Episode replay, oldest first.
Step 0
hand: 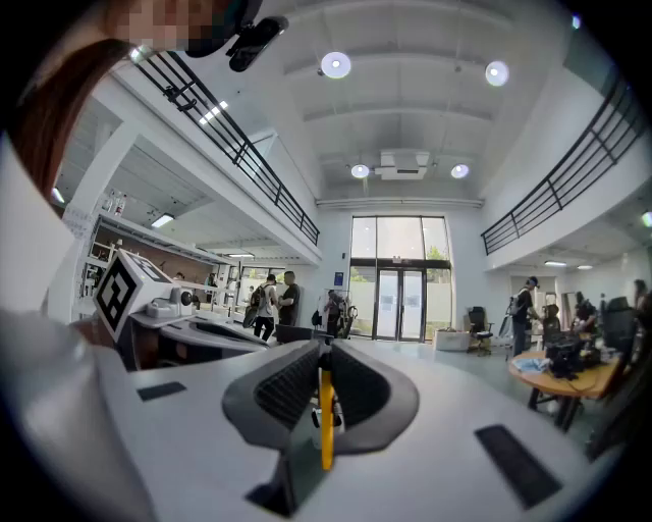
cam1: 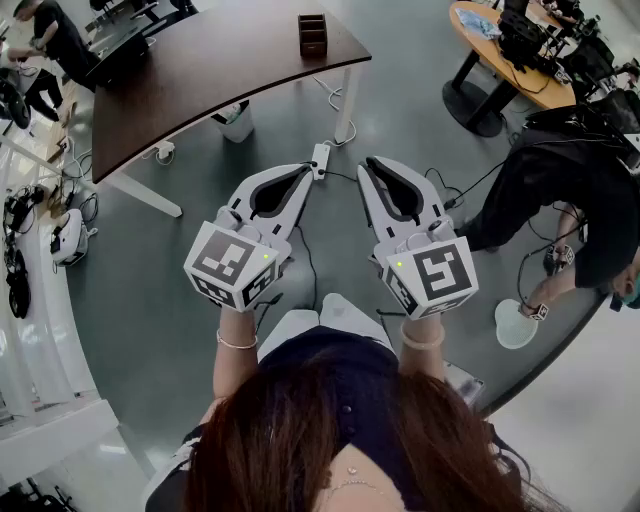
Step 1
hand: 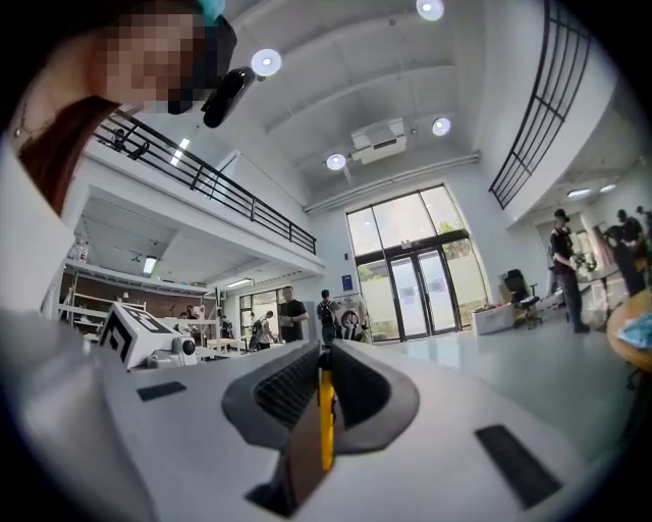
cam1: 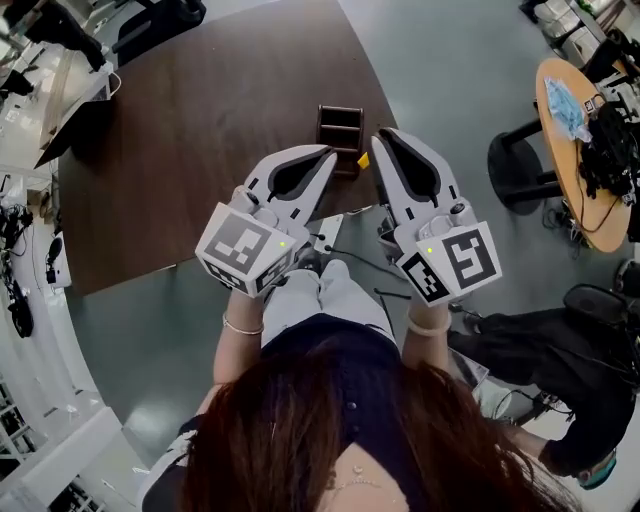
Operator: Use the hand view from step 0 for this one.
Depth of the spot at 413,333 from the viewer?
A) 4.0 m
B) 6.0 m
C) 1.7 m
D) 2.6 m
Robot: A) 4.0 m
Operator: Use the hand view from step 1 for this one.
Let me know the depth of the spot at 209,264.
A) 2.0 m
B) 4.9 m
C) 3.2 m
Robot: C) 3.2 m
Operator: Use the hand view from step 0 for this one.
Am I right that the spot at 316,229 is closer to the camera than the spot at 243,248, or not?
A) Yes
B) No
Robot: B) No
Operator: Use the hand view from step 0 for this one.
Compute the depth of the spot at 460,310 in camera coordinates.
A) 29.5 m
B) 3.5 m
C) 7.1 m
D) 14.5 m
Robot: B) 3.5 m
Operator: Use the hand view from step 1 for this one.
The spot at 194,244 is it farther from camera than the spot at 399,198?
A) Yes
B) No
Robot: B) No
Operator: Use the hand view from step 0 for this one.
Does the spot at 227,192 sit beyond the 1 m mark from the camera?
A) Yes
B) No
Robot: A) Yes
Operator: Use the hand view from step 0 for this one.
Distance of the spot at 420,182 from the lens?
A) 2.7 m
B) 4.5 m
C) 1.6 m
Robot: B) 4.5 m
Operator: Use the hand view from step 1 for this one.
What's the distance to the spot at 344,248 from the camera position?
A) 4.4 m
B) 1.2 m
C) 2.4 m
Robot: A) 4.4 m
